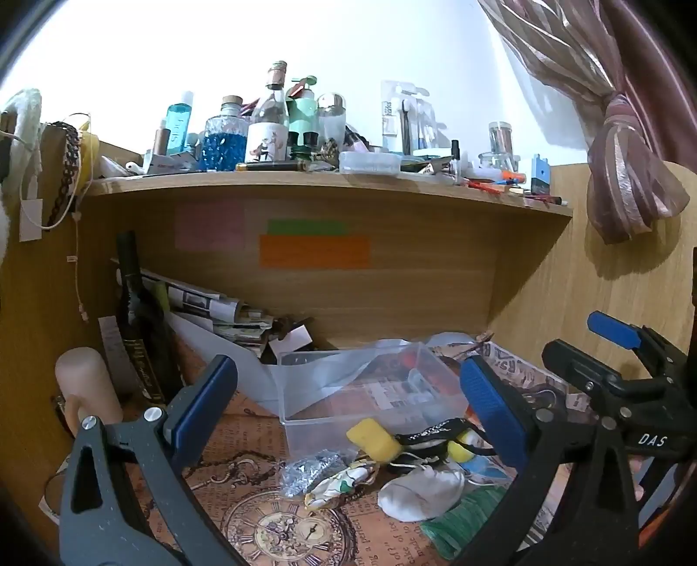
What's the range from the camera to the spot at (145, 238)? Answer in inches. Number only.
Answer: 16.4
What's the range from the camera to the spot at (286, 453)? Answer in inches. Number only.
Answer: 11.2
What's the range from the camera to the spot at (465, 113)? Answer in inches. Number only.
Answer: 19.3
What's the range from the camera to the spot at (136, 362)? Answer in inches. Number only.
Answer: 9.7
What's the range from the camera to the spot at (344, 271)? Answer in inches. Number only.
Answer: 20.2
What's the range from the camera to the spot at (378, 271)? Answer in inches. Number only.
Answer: 20.7
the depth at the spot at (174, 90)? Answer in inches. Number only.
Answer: 14.6
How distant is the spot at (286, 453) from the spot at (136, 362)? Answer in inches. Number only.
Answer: 8.9
